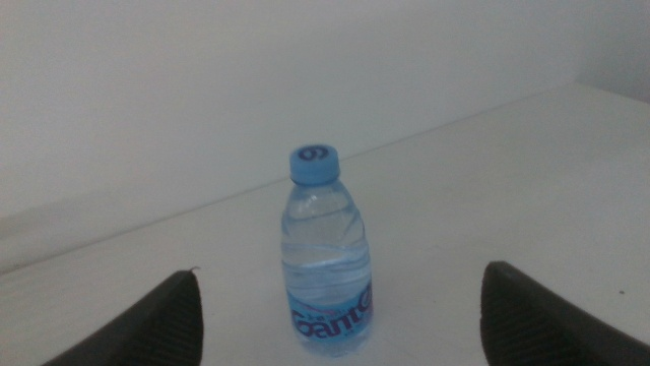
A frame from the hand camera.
Can you tell how far the spot at pixel x=488, y=303 is from the camera? Measure in m.
0.114
Can you tell how far the spot at pixel x=426, y=68 is from the camera? Measure in m.
0.615
Can you tell how far the spot at pixel x=376, y=190 is from the camera? Measure in m.
0.544
Can you tell how far the spot at pixel x=29, y=229 is from the camera? Measure in m.
0.487
